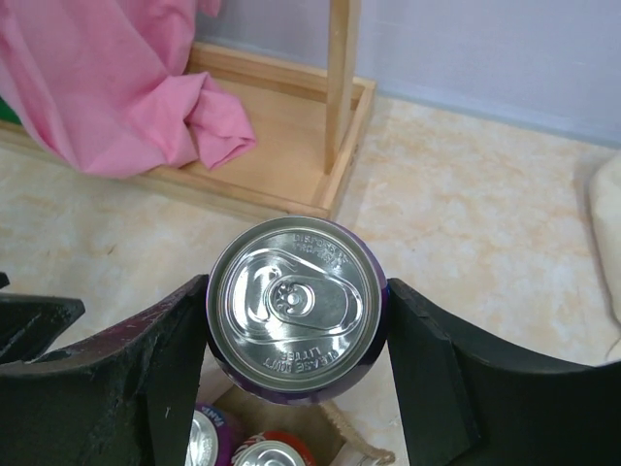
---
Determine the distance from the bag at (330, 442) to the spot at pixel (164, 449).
303 mm
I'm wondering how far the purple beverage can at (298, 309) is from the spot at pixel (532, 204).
475 mm
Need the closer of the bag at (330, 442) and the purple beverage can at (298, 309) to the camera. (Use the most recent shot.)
The purple beverage can
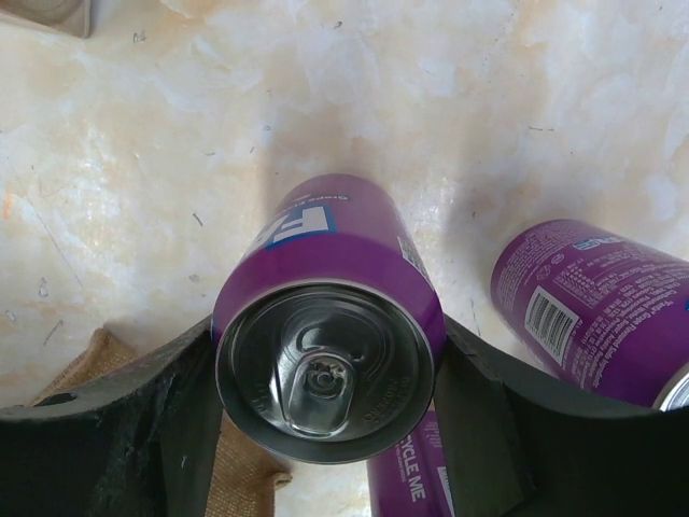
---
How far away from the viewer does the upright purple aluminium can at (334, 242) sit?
106 mm
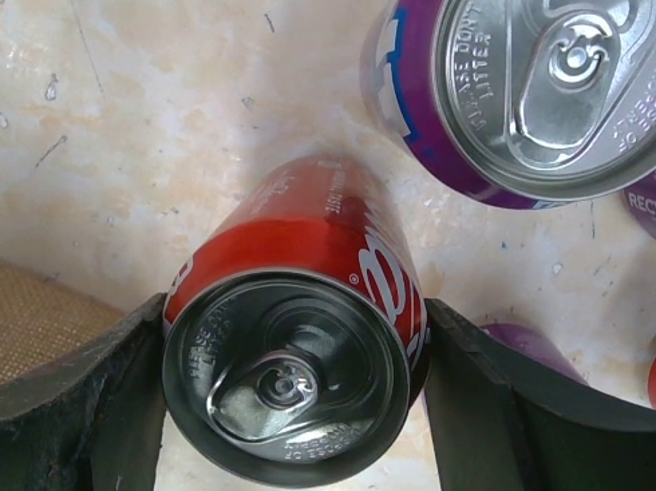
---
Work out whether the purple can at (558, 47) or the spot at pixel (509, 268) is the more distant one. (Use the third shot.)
The spot at pixel (509, 268)
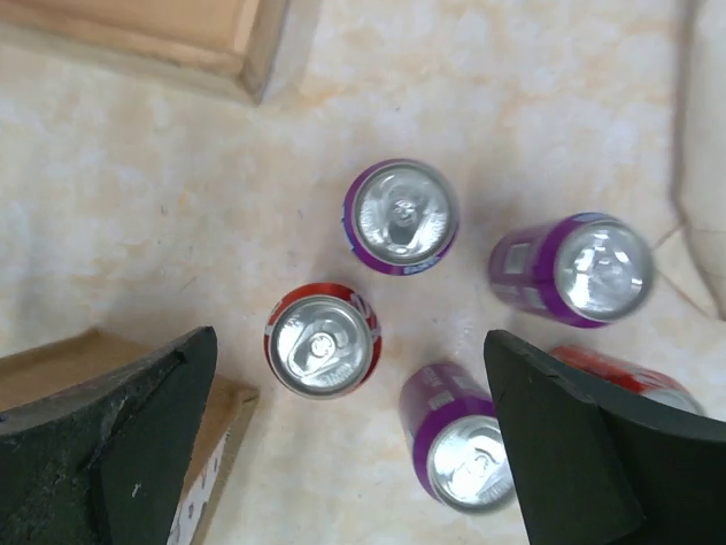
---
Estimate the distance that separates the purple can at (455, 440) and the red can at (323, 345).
86 mm
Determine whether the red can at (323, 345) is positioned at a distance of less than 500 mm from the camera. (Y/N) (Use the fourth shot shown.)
Y
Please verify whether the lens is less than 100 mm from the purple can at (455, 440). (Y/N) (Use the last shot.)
N
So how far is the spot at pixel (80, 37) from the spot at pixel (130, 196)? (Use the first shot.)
189 mm
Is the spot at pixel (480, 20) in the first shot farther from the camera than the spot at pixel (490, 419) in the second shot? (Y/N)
Y
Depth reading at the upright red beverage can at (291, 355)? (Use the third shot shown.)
108 mm
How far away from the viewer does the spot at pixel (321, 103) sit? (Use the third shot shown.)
208 mm
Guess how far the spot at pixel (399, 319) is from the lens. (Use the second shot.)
102 mm
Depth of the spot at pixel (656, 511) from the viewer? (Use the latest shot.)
65 mm
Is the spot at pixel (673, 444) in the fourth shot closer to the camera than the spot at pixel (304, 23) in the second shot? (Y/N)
Y
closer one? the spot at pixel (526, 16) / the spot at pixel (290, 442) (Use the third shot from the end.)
The spot at pixel (290, 442)
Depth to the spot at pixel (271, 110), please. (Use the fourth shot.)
348 mm
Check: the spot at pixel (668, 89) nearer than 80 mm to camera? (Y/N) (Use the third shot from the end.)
N
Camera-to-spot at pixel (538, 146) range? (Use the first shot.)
533 mm
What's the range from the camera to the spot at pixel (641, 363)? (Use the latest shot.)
352 mm
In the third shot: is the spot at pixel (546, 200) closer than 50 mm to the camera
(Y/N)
N
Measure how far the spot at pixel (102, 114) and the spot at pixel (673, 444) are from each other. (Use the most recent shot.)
403 mm
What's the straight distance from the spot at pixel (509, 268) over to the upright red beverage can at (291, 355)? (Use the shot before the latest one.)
149 mm
